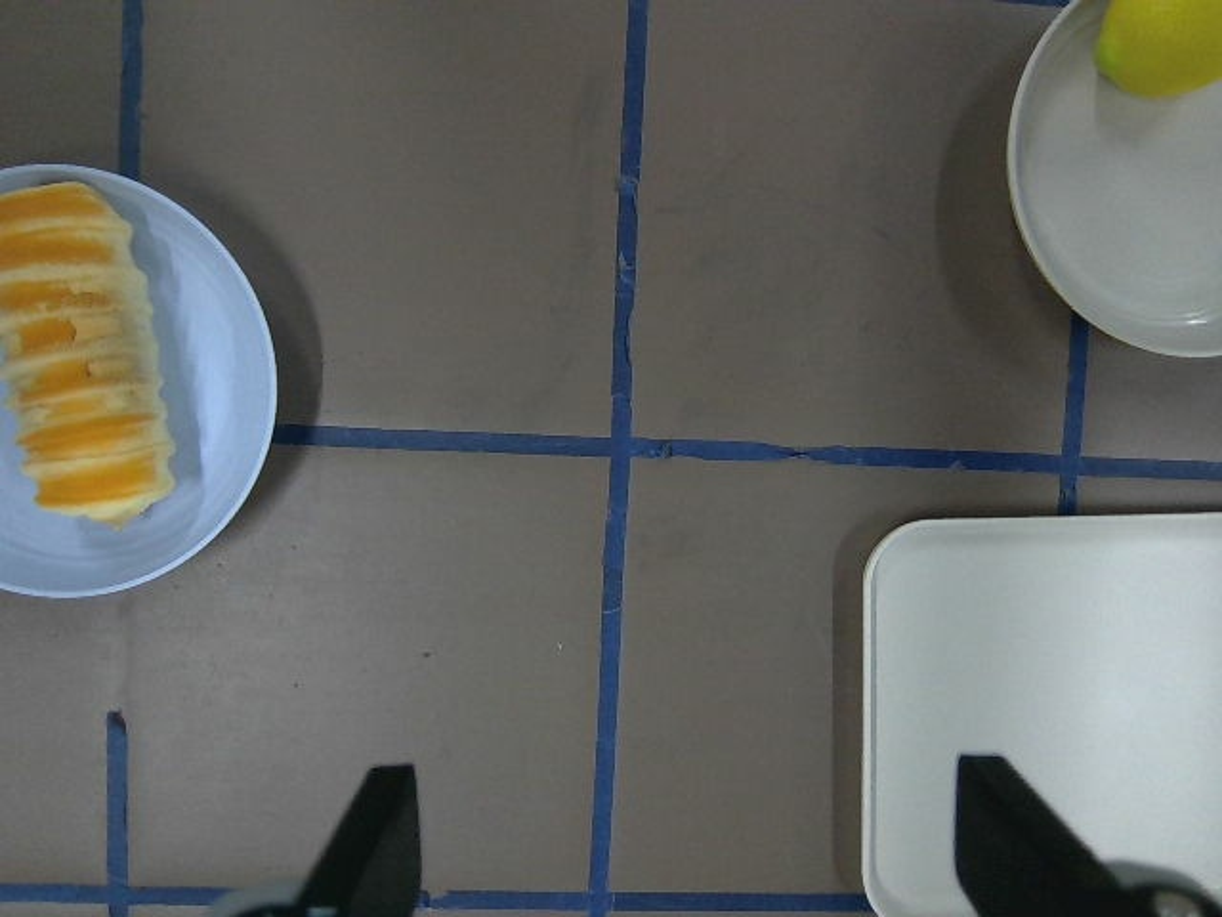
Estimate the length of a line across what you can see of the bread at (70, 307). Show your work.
True span ≈ 15.4 cm
Endpoints: (51, 184), (104, 522)
Span in the image = √((104 − 51)² + (522 − 184)²) = 342 px
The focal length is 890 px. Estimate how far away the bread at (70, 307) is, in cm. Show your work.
Depth = focal length × true span ÷ span in the image = 890 × 15.4 ÷ 342 = 40.1 cm
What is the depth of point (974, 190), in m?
0.455
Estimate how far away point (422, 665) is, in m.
0.457
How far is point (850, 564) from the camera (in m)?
0.467
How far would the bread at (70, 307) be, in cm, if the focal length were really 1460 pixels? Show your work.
Depth = focal length × true span ÷ span in the image = 1460 × 15.4 ÷ 342 = 65.7 cm
